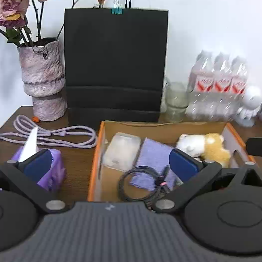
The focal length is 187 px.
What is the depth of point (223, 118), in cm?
56.0
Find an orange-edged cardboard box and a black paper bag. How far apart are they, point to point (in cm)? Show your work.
Orange-edged cardboard box: pixel (100, 139), depth: about 38.2 cm
Black paper bag: pixel (115, 62), depth: about 44.6 cm
Gap across the image: about 17.6 cm
Depth gap = 44.6 - 38.2 = 6.4 cm
Straight-line distance = sqrt(gap across the image^2 + depth gap^2) = sqrt(17.6^2 + 6.4^2) = 18.7 cm
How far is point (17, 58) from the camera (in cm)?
59.3
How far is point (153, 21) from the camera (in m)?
0.390
